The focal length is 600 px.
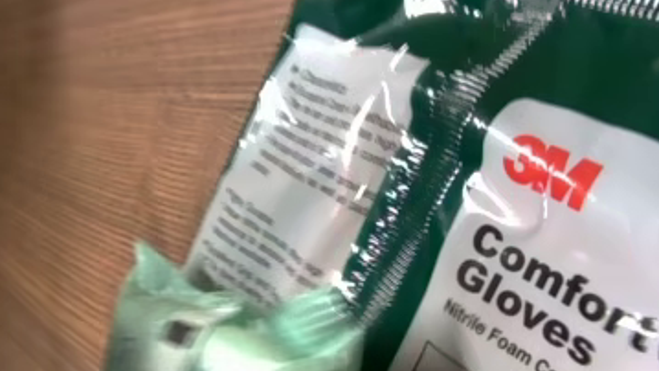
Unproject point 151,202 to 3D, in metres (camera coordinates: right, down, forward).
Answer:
(-0.061, 0.006, 0.204)

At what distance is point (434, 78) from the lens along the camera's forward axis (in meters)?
0.120

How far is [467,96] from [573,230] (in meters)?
0.034

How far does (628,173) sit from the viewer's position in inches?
3.45

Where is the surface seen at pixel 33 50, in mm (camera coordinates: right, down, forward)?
(-151, -69, 310)

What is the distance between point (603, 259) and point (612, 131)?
20 mm

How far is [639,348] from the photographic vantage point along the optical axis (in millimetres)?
81

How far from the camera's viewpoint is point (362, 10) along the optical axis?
5.49 inches

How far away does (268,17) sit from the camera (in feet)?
0.594

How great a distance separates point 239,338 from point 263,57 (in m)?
0.095

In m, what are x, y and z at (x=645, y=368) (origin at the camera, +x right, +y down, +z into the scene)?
(0.044, 0.025, 0.080)

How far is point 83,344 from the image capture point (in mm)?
219

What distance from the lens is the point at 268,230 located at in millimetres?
143

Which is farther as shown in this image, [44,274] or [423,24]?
[44,274]

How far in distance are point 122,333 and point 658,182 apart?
0.109m

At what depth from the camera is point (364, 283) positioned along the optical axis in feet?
0.390

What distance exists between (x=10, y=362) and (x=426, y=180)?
23.5 centimetres

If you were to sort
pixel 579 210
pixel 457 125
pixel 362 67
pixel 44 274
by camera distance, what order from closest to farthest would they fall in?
1. pixel 579 210
2. pixel 457 125
3. pixel 362 67
4. pixel 44 274

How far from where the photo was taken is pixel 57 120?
0.273 meters

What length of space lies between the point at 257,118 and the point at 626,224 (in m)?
0.097

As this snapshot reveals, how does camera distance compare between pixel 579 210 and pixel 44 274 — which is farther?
pixel 44 274

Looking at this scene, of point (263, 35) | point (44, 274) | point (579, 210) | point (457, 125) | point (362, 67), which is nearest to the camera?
point (579, 210)

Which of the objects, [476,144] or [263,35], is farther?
[263,35]
